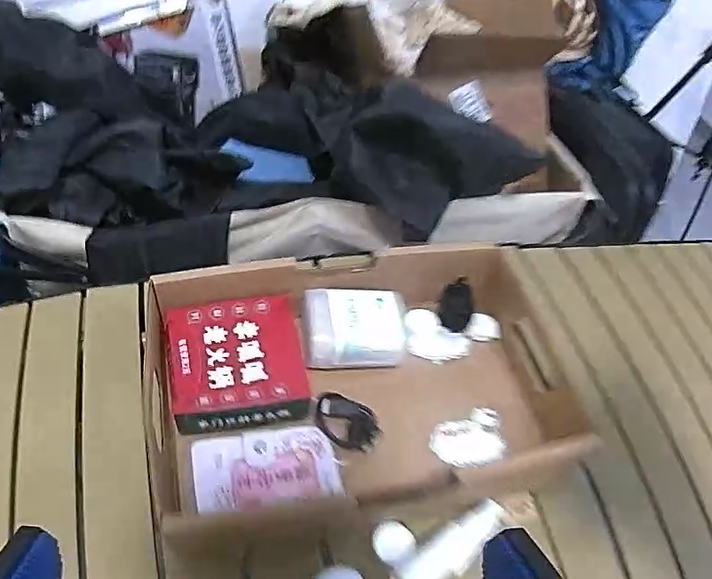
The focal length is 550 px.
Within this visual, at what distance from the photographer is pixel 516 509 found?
382 mm

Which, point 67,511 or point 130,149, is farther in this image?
point 130,149

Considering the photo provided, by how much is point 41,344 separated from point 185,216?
0.711 feet

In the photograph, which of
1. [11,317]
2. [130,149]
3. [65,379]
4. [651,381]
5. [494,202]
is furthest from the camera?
[494,202]

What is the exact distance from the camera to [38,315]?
46.5 cm

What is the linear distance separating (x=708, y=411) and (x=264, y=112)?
667mm

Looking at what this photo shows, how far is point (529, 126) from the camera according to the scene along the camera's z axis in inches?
28.81

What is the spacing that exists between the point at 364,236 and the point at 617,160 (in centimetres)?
36.3

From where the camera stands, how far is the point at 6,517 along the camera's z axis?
1.069 feet

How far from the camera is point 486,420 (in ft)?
1.450

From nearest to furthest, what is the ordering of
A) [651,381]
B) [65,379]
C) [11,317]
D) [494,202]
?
[65,379] < [11,317] < [651,381] < [494,202]

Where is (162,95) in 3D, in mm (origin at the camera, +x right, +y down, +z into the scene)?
(-286, -311, 775)

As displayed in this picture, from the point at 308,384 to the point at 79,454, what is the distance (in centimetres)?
19.6

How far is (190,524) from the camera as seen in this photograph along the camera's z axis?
0.287 meters

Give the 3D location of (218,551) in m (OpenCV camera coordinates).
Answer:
(-0.091, 0.177, 0.332)

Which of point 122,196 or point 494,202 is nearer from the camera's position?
point 122,196

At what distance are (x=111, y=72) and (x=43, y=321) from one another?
1.305ft

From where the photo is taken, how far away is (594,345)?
52.5 cm

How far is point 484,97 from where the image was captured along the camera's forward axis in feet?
2.273

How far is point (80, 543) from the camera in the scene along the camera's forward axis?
1.074ft

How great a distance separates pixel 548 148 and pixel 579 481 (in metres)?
0.515

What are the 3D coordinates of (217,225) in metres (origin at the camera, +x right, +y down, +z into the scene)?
(-0.143, -0.070, 0.564)

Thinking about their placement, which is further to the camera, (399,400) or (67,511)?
(399,400)
